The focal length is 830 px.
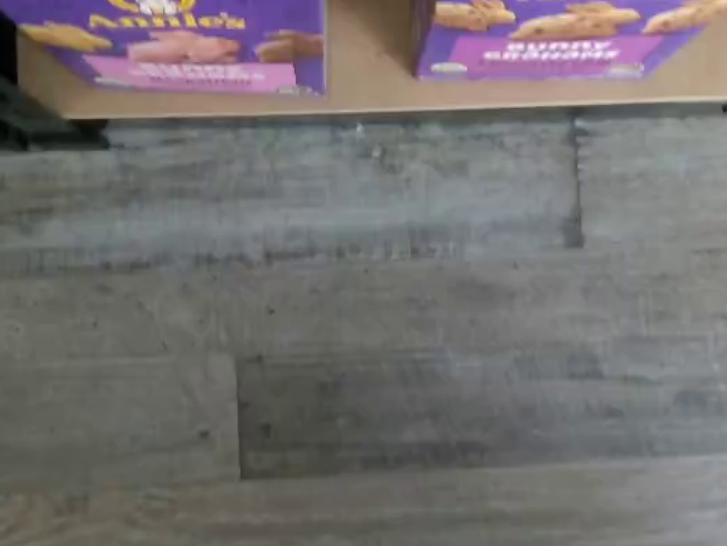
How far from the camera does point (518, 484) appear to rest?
1.836ft

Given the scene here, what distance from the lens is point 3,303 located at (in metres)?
0.56

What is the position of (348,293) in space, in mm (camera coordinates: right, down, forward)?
(-10, 14, 566)

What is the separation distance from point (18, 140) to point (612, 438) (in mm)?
442

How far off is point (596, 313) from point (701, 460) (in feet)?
0.39

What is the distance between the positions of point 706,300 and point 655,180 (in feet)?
0.29

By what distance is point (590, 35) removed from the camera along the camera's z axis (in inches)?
16.53

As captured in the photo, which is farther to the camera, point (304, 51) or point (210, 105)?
point (210, 105)

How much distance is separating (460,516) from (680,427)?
6.26 inches

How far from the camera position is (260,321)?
565 millimetres

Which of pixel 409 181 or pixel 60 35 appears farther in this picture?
pixel 409 181

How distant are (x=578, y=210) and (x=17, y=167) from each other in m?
0.38

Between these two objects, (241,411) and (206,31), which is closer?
(206,31)

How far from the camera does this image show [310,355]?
0.56 meters

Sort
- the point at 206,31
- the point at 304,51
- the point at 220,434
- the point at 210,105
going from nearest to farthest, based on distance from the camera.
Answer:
the point at 206,31, the point at 304,51, the point at 210,105, the point at 220,434

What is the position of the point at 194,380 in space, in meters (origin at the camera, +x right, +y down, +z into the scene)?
(-0.114, 0.073, 0.562)

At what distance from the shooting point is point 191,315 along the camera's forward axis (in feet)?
1.85

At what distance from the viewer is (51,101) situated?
0.50 meters

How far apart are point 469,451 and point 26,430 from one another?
297 millimetres

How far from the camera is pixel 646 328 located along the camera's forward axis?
0.57 m

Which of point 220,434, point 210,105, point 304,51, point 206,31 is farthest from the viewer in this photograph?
point 220,434

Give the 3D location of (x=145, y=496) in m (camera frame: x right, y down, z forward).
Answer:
(-0.145, 0.149, 0.557)

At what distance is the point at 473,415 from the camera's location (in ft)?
1.84
